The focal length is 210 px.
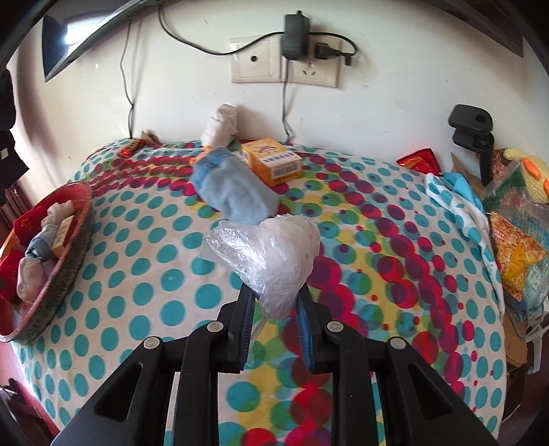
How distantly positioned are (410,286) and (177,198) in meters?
0.25

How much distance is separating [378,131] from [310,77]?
104mm

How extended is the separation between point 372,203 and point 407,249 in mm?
62

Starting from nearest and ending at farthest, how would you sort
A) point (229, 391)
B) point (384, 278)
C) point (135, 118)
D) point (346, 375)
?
1. point (346, 375)
2. point (229, 391)
3. point (384, 278)
4. point (135, 118)

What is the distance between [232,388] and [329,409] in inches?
2.44

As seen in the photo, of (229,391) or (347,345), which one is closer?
(347,345)

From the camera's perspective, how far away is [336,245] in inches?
6.72

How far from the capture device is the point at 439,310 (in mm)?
123

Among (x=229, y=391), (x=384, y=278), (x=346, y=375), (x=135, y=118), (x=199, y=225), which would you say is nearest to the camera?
(x=346, y=375)

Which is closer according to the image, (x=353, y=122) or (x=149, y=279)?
(x=149, y=279)

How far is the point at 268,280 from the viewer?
0.10 metres

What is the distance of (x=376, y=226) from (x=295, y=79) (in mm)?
184

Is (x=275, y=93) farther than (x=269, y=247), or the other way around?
(x=275, y=93)

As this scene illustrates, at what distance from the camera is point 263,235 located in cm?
10.6

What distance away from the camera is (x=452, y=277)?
0.461ft

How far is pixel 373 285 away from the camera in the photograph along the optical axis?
0.14 metres

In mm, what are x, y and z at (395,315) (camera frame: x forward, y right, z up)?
(127, 89, -59)

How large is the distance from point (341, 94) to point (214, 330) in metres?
0.25

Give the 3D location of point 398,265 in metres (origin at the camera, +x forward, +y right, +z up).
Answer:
(0.154, 0.105, -0.026)

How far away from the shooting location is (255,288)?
3.99 inches

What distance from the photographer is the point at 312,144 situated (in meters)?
0.25

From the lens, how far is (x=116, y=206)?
0.22 metres

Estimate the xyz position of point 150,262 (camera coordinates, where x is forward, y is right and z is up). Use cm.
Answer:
(16.2, -10.7, -2.5)
